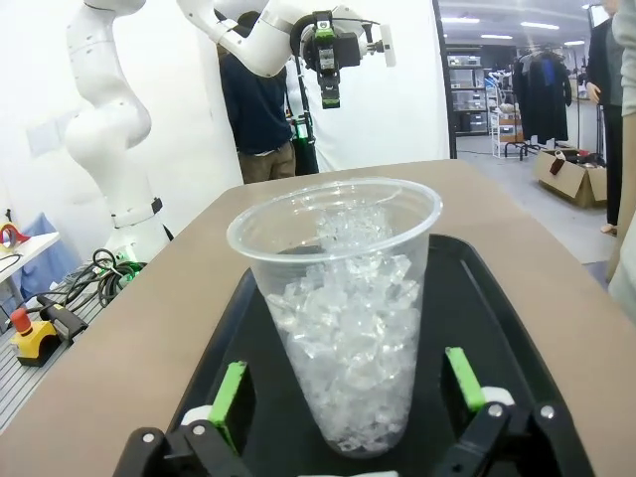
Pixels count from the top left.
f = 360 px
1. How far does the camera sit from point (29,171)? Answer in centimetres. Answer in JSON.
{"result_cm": 190.6}
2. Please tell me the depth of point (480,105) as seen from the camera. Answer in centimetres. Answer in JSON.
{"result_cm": 479.9}
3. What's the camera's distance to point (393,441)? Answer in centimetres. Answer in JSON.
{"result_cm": 18.4}
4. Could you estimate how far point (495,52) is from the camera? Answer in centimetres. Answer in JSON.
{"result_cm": 431.6}
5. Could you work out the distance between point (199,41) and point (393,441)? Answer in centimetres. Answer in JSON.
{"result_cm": 188.2}
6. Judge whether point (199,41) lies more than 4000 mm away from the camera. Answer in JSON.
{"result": false}
